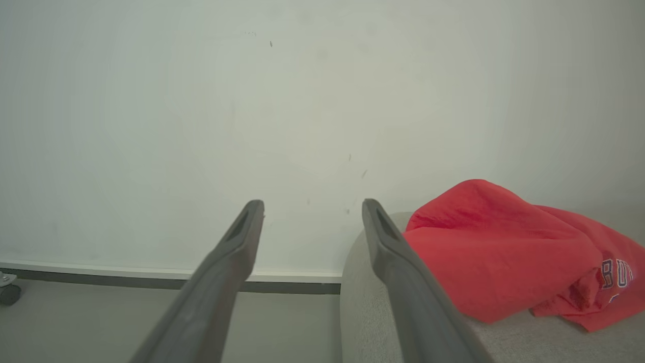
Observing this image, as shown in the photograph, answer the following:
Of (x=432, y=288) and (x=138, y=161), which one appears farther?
(x=138, y=161)

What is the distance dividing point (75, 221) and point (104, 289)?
200 mm

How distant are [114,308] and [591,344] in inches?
33.86

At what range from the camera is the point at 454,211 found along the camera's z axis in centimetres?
28.3

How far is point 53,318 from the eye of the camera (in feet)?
1.78

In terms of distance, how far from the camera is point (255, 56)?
453 mm

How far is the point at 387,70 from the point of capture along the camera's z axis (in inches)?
17.95

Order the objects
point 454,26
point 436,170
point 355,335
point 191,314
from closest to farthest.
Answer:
point 191,314 < point 355,335 < point 454,26 < point 436,170

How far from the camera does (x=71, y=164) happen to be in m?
0.53

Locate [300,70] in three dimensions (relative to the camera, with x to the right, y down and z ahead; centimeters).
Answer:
(-3.9, -19.8, 46.0)

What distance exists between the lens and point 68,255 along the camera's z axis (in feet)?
2.04

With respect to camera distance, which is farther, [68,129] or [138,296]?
[138,296]

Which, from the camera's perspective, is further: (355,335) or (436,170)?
(436,170)

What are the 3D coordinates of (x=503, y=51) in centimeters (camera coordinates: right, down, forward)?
(31.5, -22.6, 43.7)

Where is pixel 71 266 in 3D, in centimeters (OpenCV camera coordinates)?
(-67.6, 22.7, 62.2)

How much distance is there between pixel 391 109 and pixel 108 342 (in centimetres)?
78.0

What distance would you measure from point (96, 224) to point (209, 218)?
296mm

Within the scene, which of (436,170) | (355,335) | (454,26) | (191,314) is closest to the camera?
(191,314)

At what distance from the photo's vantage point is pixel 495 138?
0.49 m

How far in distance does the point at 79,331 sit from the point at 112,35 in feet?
2.10

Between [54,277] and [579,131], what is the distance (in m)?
1.33

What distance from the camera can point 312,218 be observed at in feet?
1.85

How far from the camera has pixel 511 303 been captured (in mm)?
187
